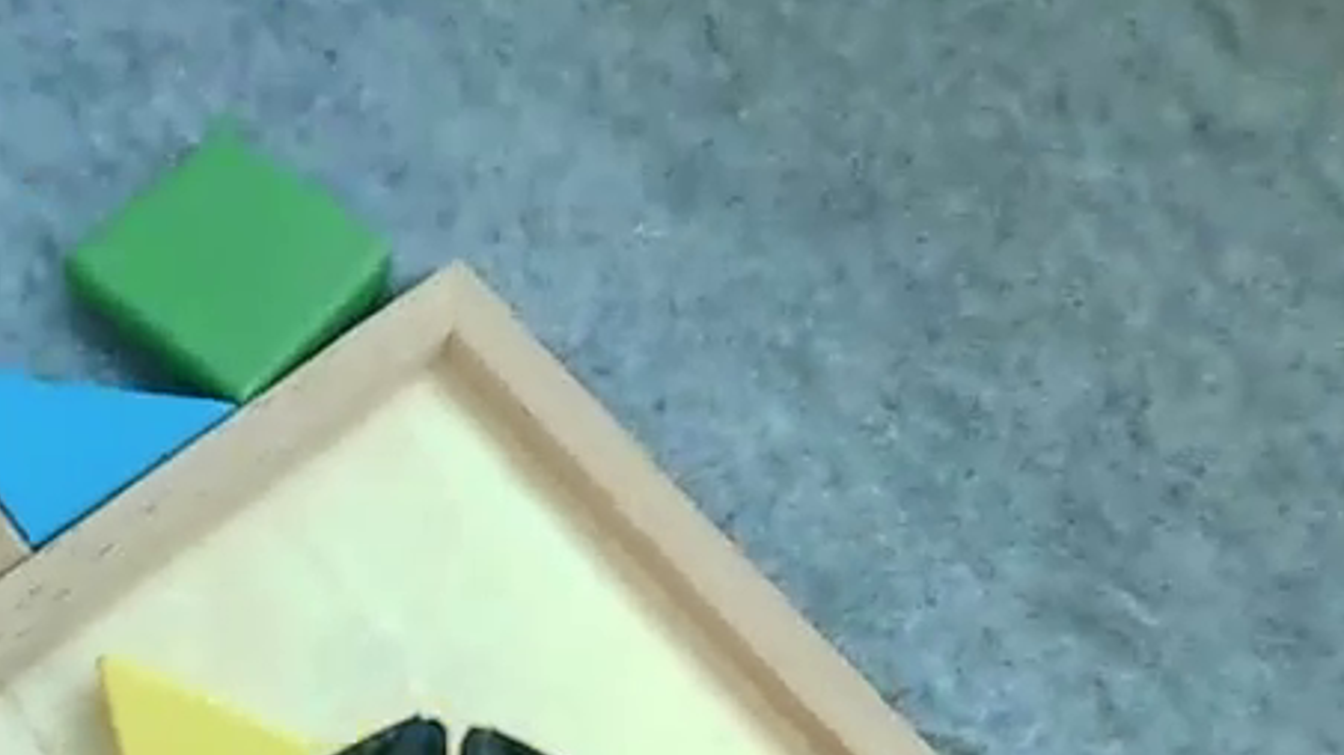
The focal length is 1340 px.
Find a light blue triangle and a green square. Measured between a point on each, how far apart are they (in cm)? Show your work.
Light blue triangle: at (55, 447), depth ≈ 18.3 cm
Green square: at (233, 266), depth ≈ 19.7 cm
Gap across the image ≈ 3.4 cm
Depth gap = 19.7 − 18.3 = 1.4 cm
Distance = √(gap across the image² + depth gap²) = √(3.4² + 1.4²) = 3.7 cm
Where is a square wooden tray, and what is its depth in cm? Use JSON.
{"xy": [423, 527], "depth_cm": 19.4}
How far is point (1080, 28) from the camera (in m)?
0.26
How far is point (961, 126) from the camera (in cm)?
24.3
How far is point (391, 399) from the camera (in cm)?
20.0
